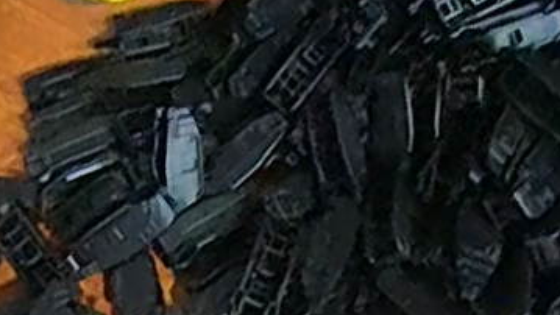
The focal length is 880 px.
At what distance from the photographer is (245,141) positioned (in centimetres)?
37.7

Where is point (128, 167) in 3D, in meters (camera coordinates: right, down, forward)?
(-0.063, 0.004, 0.363)

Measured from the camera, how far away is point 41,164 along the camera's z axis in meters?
0.38

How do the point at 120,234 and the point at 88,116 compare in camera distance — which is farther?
the point at 88,116

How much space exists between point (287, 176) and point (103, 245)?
8.0 cm

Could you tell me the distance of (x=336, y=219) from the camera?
1.151 ft

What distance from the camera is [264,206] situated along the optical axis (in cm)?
35.5

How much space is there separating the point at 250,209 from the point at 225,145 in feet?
0.11

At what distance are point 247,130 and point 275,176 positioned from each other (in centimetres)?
2.5

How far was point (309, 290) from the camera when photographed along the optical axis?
0.33 metres

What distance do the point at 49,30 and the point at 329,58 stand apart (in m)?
0.15

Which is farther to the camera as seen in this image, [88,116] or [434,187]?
[88,116]

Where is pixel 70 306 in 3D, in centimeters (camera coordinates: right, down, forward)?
(-7.7, 5.5, 32.0)

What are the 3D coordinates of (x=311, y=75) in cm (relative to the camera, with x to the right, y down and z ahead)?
(1.4, -3.6, 38.2)

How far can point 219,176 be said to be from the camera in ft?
1.23

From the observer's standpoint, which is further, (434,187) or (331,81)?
(331,81)

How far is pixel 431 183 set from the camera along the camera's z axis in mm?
343

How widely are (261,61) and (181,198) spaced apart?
69mm

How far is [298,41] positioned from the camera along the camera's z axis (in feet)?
1.28

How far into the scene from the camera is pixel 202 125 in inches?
14.88
